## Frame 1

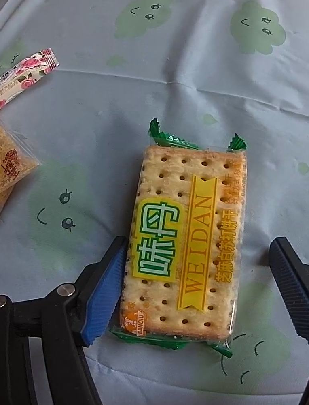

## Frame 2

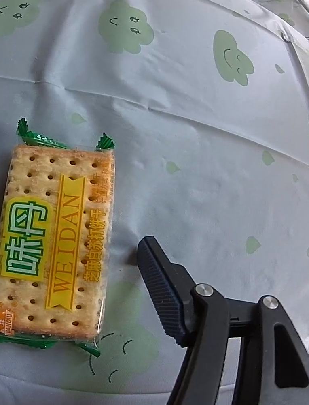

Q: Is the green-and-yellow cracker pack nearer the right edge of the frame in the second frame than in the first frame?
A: no
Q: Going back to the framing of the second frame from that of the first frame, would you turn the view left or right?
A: right
